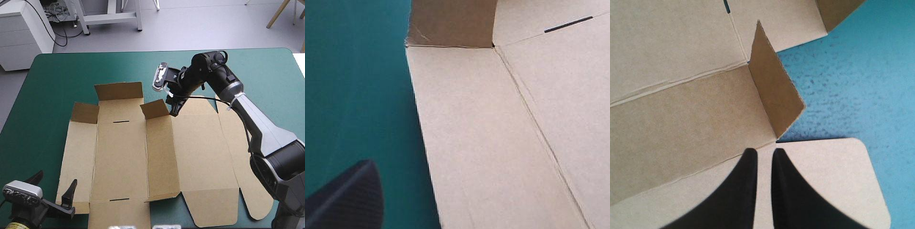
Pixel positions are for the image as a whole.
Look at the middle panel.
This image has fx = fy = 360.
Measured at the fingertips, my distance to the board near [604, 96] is 0.234 m.
